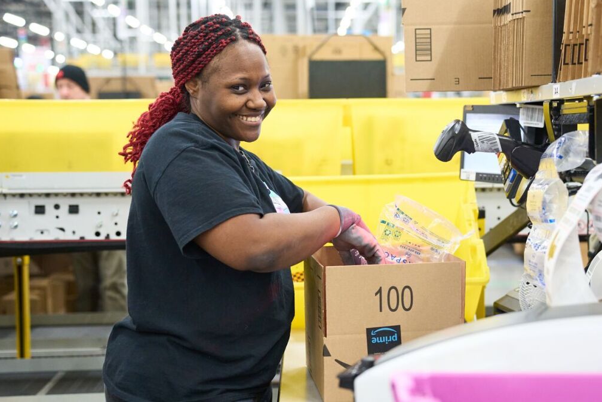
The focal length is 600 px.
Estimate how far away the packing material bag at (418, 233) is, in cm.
161.7
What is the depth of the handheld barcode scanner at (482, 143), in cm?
145.1
